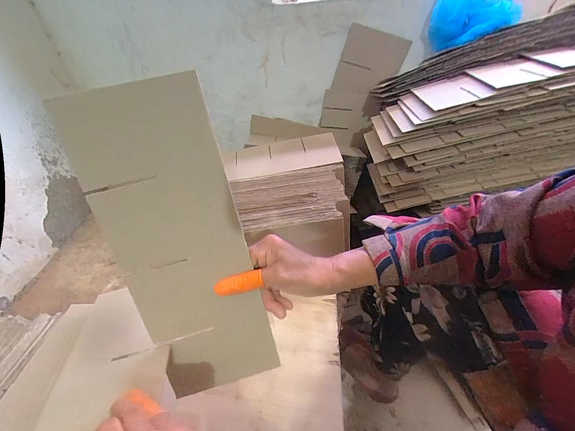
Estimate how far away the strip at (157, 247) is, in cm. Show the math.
Edges: (119, 83), (212, 387)
Real span ~ 34.2 cm
Span in the image = sqrt((212 - 119)**2 + (387 - 83)**2) = 318 px
Focal length ~ 260 px
Distance from the camera = focal length * real span / span in the image = 260 * 34.2 / 318 = 28.0 cm
